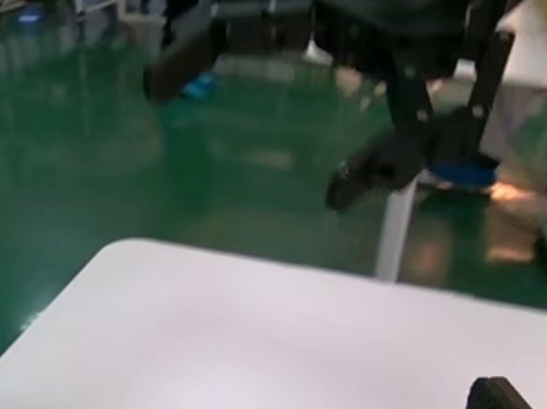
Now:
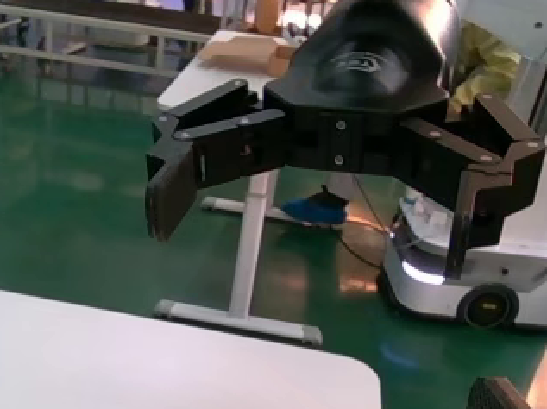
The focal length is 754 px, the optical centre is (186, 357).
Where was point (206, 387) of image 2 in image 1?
[392, 349]
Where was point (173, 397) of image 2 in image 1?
[356, 360]
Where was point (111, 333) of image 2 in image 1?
[278, 291]
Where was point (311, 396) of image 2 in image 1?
[518, 360]
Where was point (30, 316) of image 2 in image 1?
[188, 272]
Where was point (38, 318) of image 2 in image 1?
[198, 274]
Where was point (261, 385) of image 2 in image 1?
[456, 348]
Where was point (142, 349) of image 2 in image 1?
[315, 307]
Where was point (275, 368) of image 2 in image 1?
[470, 329]
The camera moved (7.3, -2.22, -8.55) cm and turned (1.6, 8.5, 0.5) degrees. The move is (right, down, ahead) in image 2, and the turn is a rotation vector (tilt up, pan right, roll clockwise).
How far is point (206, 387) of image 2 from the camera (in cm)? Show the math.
Same point in image 1: (392, 349)
Lens distortion: small
With the camera's turn undone = (392, 349) rotated by (-1.6, -8.5, -0.5) degrees = (276, 369)
Disparity in x = 276 − 206 = 70 px
Pixels from centre = 276 − 186 = 90 px
Depth = (focal length × move right − pixels from centre × move ahead) ÷ disparity = (754 × 7.3 − 90 × (-8.55)) ÷ 70 = (5504.2 − (-769.5)) ÷ 70 = 6273.7 ÷ 70 = 89.6 cm
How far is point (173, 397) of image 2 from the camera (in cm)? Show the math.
Same point in image 1: (356, 360)
Lens distortion: small
With the camera's turn undone = (356, 360) rotated by (-1.6, -8.5, -0.5) degrees = (242, 380)
Disparity in x = 242 − 173 = 69 px
Pixels from centre = 242 − 186 = 56 px
Depth = (focal length × move right − pixels from centre × move ahead) ÷ disparity = (754 × 7.3 − 56 × (-8.55)) ÷ 69 = (5504.2 − (-478.8)) ÷ 69 = 5983 ÷ 69 = 86.7 cm
